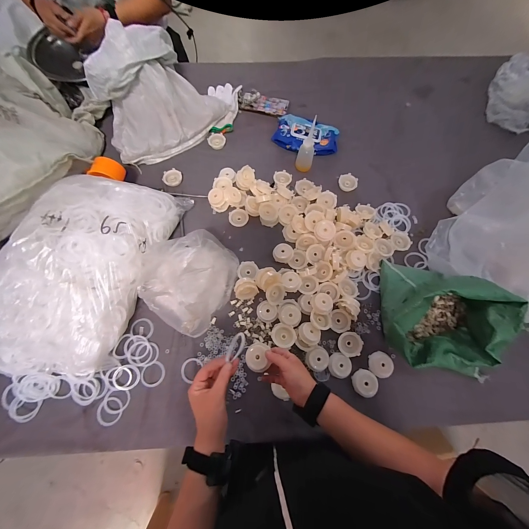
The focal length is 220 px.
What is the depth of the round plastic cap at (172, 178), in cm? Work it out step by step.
Endpoints: (162, 178), (182, 177)
Actual size: about 6.2 cm
Size in pixels = sqrt((182 - 162)^2 + (178 - 177)^2) = 20 px
Distance = focal length * actual size / size in pixels = 220 * 6.2 / 20 = 68.2 cm
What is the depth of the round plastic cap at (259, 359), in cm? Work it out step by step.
Endpoints: (258, 342), (258, 373)
Actual size: about 6.1 cm
Size in pixels = 373 - 342 = 31 px
Distance = focal length * actual size / size in pixels = 220 * 6.1 / 31 = 43.3 cm
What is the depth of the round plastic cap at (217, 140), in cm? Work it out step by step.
Endpoints: (207, 140), (226, 140)
Actual size: about 6.2 cm
Size in pixels = 226 - 207 = 19 px
Distance = focal length * actual size / size in pixels = 220 * 6.2 / 19 = 71.8 cm
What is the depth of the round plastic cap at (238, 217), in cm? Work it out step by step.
Endpoints: (228, 217), (249, 217)
Actual size: about 5.9 cm
Size in pixels = 249 - 228 = 21 px
Distance = focal length * actual size / size in pixels = 220 * 5.9 / 21 = 61.8 cm
